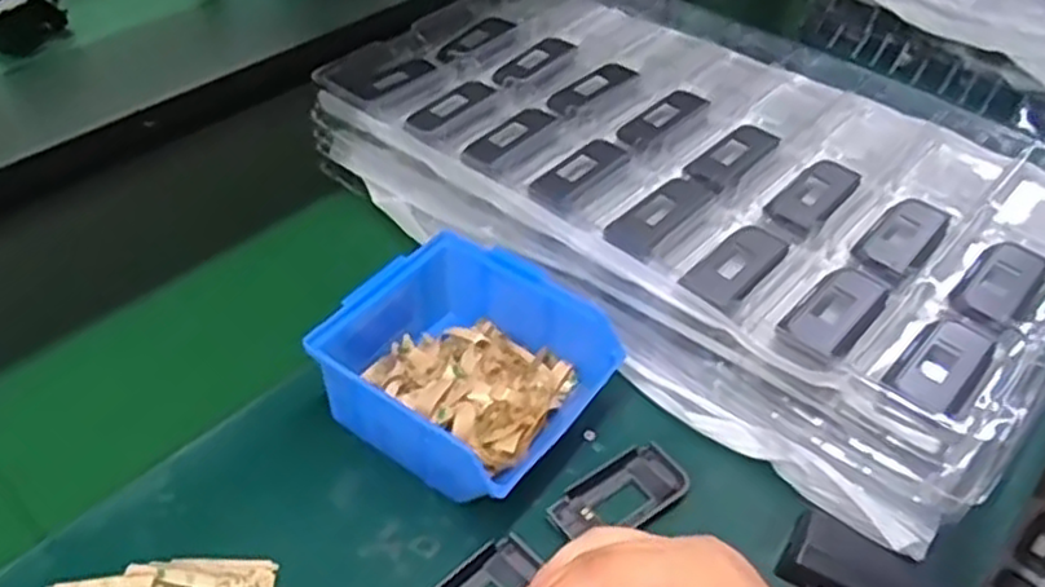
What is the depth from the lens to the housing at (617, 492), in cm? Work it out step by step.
Edges: (562, 533), (675, 462)
Real span parallel to the image plane ≈ 7.2 cm
Apparent span = √((675 − 562)² + (533 − 462)²) = 133 px
Focal length ≈ 850 px
Distance from the camera = focal length × real span / apparent span = 850 × 7.2 / 133 = 46.0 cm
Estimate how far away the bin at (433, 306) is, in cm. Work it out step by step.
Edges: (366, 281), (558, 441)
Real span parallel to the image plane ≈ 14.1 cm
Apparent span = √((558 − 366)² + (441 − 281)²) = 250 px
Distance from the camera = focal length × real span / apparent span = 850 × 14.1 / 250 = 47.9 cm
